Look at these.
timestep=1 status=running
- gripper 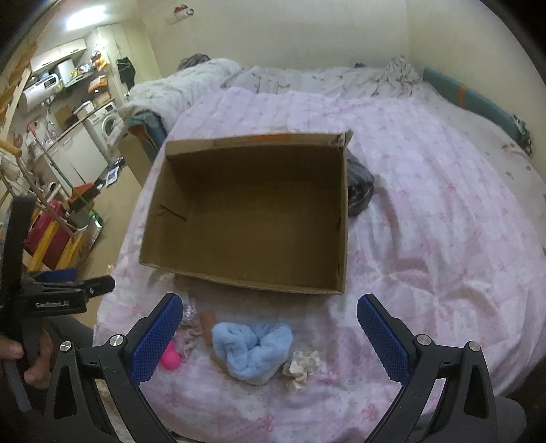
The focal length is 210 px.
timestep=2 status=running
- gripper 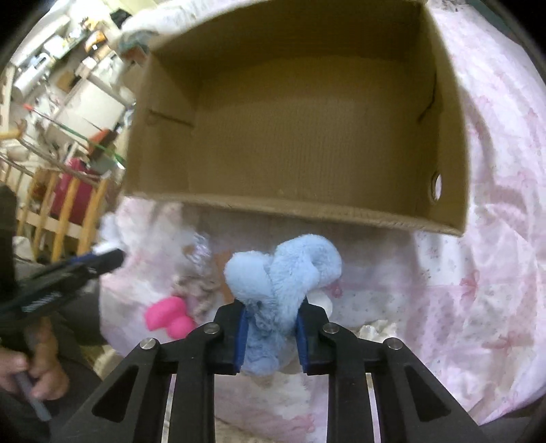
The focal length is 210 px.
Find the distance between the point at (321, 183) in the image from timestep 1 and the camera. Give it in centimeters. roughly 34.0 cm
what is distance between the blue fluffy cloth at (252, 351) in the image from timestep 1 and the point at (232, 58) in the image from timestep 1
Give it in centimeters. roughly 185.0 cm
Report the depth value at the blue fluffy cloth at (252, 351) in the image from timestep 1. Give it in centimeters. roughly 21.2 cm
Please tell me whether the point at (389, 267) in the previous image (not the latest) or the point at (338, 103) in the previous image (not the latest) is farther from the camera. the point at (338, 103) in the previous image (not the latest)
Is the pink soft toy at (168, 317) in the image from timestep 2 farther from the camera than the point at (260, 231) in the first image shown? nope
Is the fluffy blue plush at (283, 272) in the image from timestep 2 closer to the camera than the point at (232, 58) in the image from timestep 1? yep
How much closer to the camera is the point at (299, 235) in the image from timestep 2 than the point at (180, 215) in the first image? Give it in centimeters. 17.2 cm
